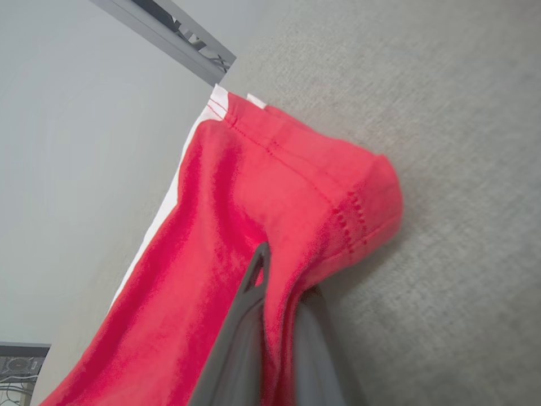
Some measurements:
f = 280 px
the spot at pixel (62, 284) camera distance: 72.4 centimeters
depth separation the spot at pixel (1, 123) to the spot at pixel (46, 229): 14.0 centimeters
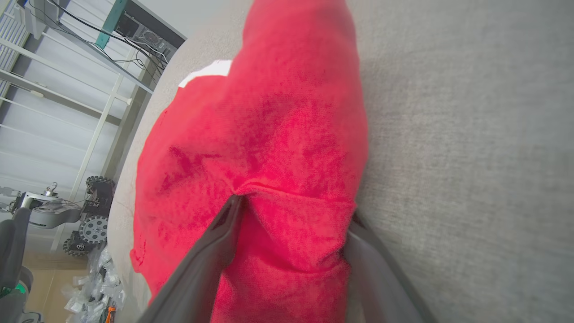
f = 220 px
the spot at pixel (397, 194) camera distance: 8.5 centimeters
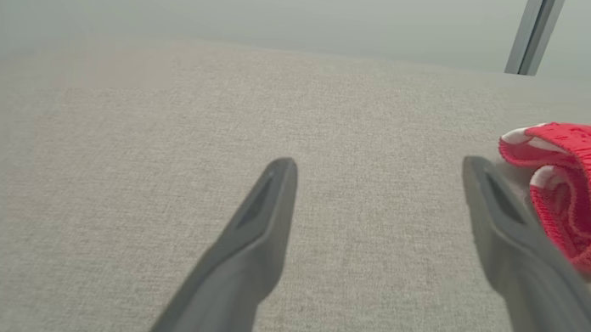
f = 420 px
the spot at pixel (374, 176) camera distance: 27.2 centimeters
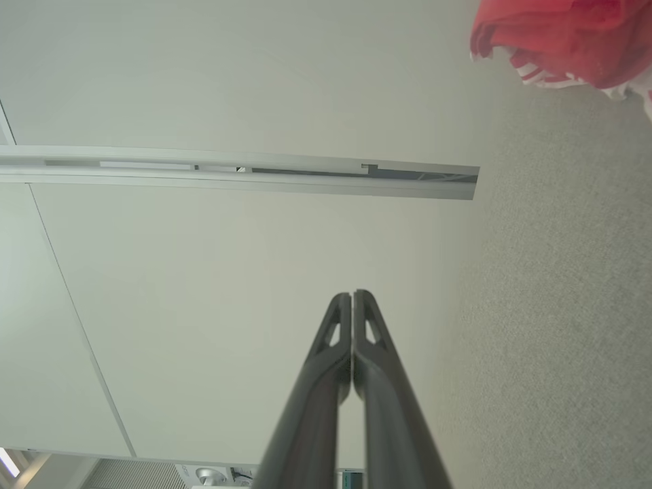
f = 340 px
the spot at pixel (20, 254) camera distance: 83.9 centimeters
